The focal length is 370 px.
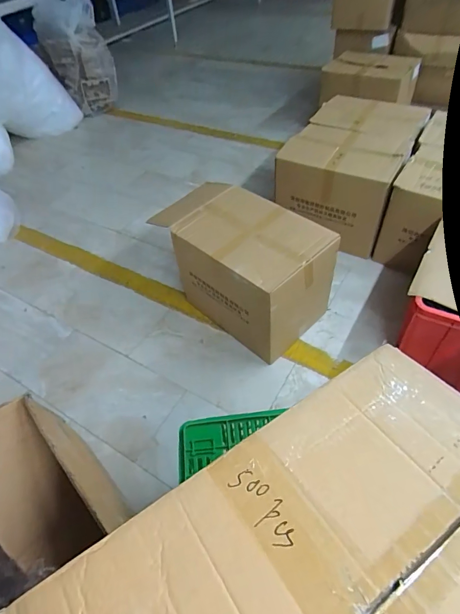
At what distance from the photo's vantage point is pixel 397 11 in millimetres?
1933

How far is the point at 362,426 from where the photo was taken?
41.3 cm

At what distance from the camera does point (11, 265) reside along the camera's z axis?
185.2 centimetres

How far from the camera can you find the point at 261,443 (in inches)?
16.05

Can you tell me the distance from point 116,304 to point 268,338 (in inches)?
29.09

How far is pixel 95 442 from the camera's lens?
1229mm

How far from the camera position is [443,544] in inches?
12.88

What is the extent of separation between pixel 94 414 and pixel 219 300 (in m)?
0.619

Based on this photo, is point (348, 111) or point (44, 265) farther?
point (44, 265)

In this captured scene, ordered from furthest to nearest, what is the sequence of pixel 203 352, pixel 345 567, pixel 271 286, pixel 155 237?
pixel 155 237, pixel 203 352, pixel 271 286, pixel 345 567

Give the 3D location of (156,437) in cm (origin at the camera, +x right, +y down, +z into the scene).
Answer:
(-24.5, 43.7, 122.2)

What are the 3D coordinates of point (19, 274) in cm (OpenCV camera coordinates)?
(-104.2, -16.1, 180.9)

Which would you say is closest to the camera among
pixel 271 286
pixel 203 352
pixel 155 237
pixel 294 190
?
pixel 271 286

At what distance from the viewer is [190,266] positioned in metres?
1.352

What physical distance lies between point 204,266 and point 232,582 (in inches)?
40.45

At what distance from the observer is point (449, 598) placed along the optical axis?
305 mm

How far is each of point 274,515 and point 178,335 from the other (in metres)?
1.170

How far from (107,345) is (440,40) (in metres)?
2.376

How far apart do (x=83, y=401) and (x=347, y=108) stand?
1.712 m

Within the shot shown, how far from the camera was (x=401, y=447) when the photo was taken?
1.286 ft

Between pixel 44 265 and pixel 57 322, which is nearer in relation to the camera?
pixel 57 322

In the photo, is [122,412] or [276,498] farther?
[122,412]

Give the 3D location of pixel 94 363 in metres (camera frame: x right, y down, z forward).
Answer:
(-0.538, 0.222, 1.448)
